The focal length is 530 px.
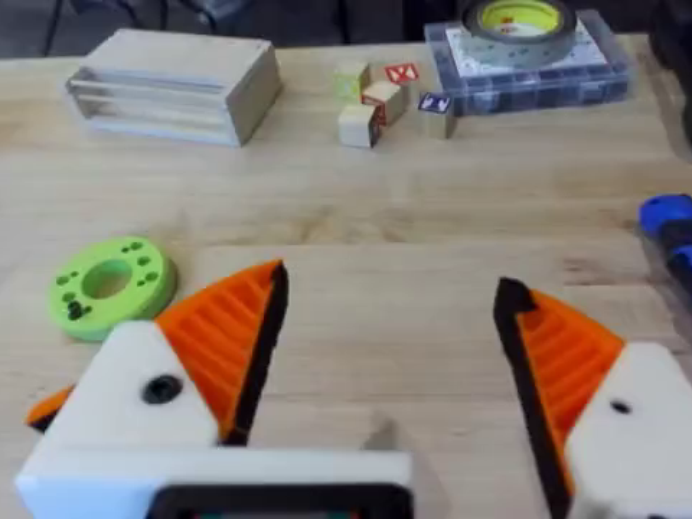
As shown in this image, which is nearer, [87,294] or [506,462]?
[506,462]

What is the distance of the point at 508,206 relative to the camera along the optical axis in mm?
440

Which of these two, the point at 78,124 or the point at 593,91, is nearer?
the point at 593,91

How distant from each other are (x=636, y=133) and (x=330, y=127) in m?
0.295

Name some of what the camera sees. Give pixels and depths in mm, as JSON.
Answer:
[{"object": "lime-green disc", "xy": [110, 286], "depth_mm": 430}]

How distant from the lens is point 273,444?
341mm

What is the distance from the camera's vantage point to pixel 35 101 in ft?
2.027

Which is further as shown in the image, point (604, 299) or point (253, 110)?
point (253, 110)

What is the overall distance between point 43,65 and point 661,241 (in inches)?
27.81

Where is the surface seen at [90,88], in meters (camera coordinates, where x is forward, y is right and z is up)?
(0.544, -0.254, 0.171)

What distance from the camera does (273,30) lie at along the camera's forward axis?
8.225 feet

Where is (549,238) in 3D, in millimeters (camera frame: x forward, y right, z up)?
(414, 164, 17)

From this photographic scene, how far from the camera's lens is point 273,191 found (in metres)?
0.482

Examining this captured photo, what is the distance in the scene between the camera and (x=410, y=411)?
0.341 meters

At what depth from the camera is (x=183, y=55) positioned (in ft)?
1.793

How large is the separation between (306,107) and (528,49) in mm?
229

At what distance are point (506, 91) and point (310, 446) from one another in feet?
1.203

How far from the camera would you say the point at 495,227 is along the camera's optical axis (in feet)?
1.399
